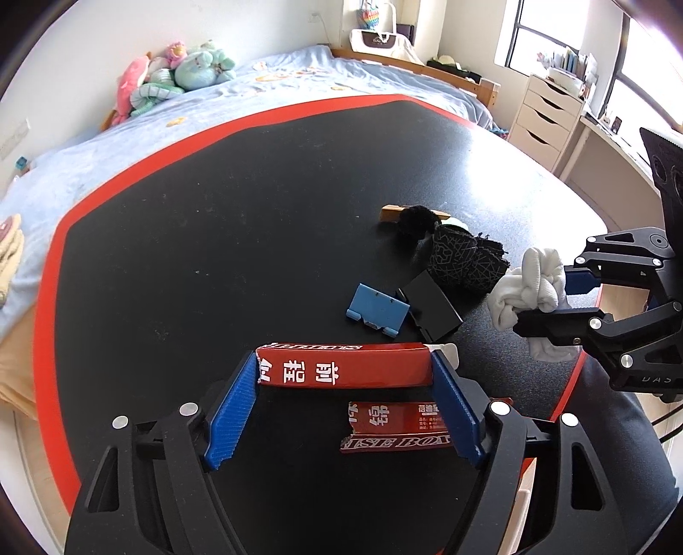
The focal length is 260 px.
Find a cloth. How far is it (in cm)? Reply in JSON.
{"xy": [529, 290], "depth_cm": 10.6}
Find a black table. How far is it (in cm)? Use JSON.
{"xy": [214, 238], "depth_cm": 18.5}
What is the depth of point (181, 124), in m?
0.494
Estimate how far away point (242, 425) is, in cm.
8.4
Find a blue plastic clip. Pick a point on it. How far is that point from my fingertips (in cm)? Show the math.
Where the fingertips would meet: pixel (344, 356), depth ≈ 13.1 cm
Blue plastic clip: pixel (375, 310), depth ≈ 14.9 cm
Forward = object depth - fingertip depth = 14.9 - 13.1 = 1.8 cm
Right of the fingertips ≈ 1.8 cm
Down from the fingertips ≈ -2.2 cm
Straight-line distance = √(forward² + right² + down²) = √(1.8² + 1.8² + (-2.2)²) = 3.4 cm
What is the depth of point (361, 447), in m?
0.106
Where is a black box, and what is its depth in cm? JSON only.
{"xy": [433, 305], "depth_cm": 14.7}
